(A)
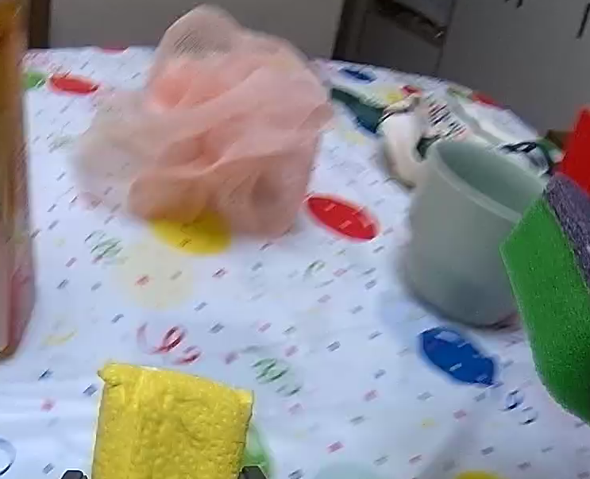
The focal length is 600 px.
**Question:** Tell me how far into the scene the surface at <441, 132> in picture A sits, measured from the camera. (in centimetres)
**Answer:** 50.2 centimeters.

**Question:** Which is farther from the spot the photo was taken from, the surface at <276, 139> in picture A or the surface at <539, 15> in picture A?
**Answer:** The surface at <539, 15> in picture A.

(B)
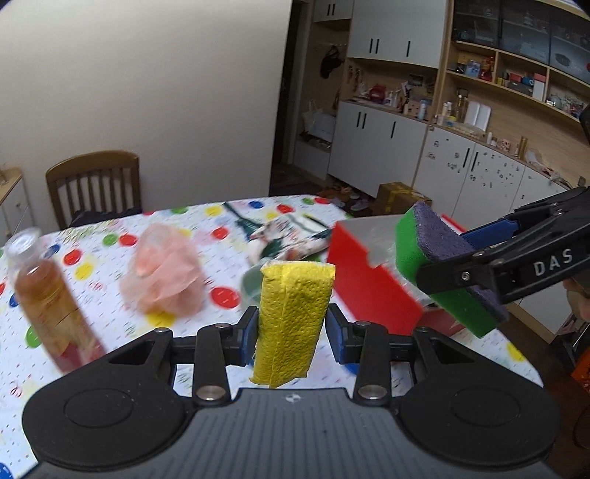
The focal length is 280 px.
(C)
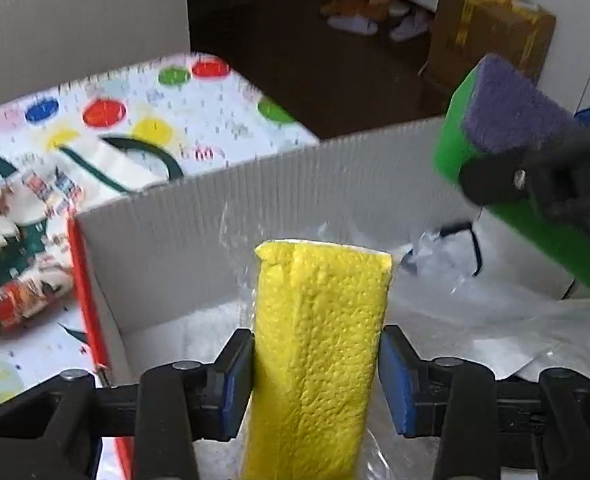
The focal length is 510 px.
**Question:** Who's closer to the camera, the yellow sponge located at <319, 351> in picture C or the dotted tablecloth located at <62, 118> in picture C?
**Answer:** The yellow sponge.

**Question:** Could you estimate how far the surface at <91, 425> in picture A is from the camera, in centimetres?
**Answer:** 19.5 centimeters.

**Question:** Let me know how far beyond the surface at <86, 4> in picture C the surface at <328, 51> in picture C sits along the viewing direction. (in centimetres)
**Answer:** 97.3 centimeters.

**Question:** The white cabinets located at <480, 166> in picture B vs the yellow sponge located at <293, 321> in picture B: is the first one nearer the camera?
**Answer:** No.

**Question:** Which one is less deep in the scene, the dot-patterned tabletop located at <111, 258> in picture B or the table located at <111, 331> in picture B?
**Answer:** The table.

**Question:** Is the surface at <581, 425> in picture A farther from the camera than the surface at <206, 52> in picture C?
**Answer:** No.

